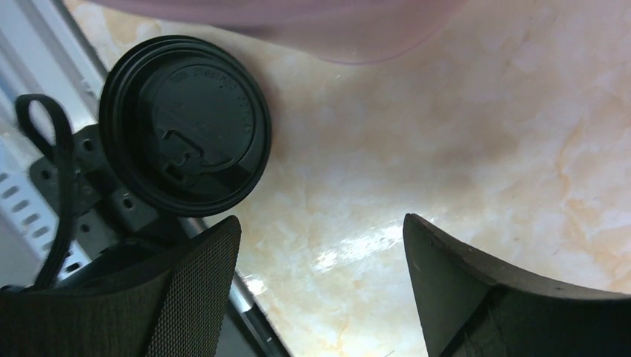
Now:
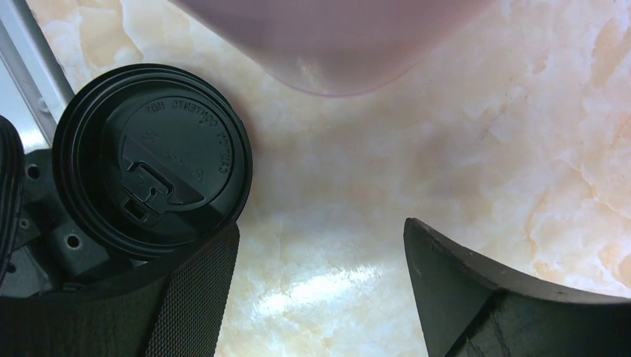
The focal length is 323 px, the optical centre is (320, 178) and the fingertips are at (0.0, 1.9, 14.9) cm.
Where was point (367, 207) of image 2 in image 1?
[385, 154]
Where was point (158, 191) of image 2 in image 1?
[192, 155]
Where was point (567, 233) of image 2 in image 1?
[606, 166]
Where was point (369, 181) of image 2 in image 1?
[385, 128]
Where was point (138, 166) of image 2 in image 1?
[171, 134]
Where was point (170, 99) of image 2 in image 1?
[191, 68]
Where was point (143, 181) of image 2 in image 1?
[178, 147]
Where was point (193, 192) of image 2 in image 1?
[222, 153]
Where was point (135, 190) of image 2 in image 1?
[171, 156]
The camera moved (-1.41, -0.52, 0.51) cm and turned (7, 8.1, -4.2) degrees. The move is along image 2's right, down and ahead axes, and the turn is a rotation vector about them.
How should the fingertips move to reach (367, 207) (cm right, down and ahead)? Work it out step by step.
Match in image 1: (385, 154)
Lens distortion: small
With the camera's turn undone = (385, 154) rotated by (-7, -8.1, 4.2) degrees = (339, 197)
Parallax in x = 339 - 367 = -28 px
Pixels from centre = 339 - 320 = 19 px
Depth = (focal length · move right - pixels from centre · move ahead) / parallax = (323 · (-1.41) - 19 · 0.51) / (-28) = (-455.43 - 9.69) / (-28) = -465.12 / (-28) = 16.6 cm
Right of the camera = (x - centre x) · depth / focal length = (367 - 320) · 16.6 / 323 = 2.4 cm
Down from the camera = (y - centre y) · depth / focal length = (207 - 178) · 16.6 / 323 = 1.5 cm
From the fingertips = (right, down, depth) - fingertips = (2.4, 1.5, 16.6) - (0.0, 1.9, 14.9) = (2.4, -0.4, 1.7) cm
Between the fingers? maybe
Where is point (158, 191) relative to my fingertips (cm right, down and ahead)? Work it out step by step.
Match in image 1: (192, 155)
Lens distortion: small
With the camera's turn undone = (192, 155) rotated by (-7, -8.1, 4.2) degrees = (137, 183)
Parallax in x = 137 - 158 = -21 px
Pixels from centre = 137 - 320 = -183 px
Depth = (focal length · move right - pixels from centre · move ahead) / parallax = (323 · (-1.41) - (-183) · 0.51) / (-21) = (-455.43 - (-93.33)) / (-21) = -362.1 / (-21) = 17.2 cm
Right of the camera = (x - centre x) · depth / focal length = (158 - 320) · 17.2 / 323 = -8.6 cm
Down from the camera = (y - centre y) · depth / focal length = (191 - 178) · 17.2 / 323 = 0.7 cm
From the fingertips = (right, down, depth) - fingertips = (-8.6, 0.7, 17.2) - (0.0, 1.9, 14.9) = (-8.6, -1.2, 2.3) cm
Between the fingers? no
